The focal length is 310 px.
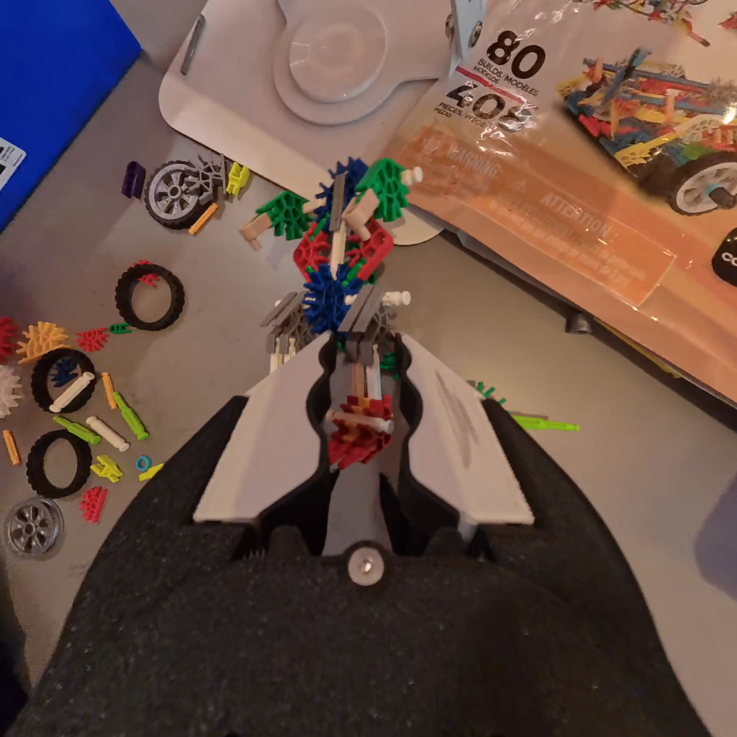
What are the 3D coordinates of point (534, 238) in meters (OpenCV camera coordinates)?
(0.084, -0.065, 0.156)

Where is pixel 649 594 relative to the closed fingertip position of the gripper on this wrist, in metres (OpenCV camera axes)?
(0.139, 0.127, 0.001)

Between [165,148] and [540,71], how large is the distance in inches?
9.60

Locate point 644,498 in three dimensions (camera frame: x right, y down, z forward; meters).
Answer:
(0.140, 0.066, 0.157)

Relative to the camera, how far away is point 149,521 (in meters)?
0.061

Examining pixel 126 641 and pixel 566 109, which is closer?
pixel 126 641

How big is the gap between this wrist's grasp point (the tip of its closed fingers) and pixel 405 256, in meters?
0.066

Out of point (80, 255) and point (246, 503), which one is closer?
point (246, 503)

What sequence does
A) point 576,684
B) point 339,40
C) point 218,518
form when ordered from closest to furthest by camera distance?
point 576,684, point 218,518, point 339,40

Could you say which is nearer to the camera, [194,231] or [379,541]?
[379,541]

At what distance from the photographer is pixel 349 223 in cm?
14.1

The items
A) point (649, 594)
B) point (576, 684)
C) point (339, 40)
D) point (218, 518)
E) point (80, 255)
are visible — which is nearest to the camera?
point (576, 684)

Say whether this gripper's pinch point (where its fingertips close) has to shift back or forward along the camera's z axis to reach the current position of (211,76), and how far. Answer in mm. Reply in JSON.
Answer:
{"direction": "forward", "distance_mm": 59}

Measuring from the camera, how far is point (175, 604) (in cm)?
4.7

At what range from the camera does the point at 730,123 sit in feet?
0.511

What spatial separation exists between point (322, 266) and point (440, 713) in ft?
0.489

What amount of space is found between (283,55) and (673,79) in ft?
0.730

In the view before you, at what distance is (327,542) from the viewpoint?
181 millimetres

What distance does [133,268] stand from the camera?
20.3cm

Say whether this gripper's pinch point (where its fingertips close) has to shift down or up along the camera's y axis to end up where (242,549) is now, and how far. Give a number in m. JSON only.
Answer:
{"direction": "down", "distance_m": 0.049}

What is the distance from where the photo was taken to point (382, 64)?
0.184 metres

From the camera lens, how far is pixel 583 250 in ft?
0.493

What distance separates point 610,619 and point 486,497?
0.025 metres

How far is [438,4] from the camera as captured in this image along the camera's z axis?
18.7 cm

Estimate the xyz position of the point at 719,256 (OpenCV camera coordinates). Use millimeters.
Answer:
(164, -53, 145)

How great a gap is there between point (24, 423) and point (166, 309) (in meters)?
0.134

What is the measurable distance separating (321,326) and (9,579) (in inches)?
11.20
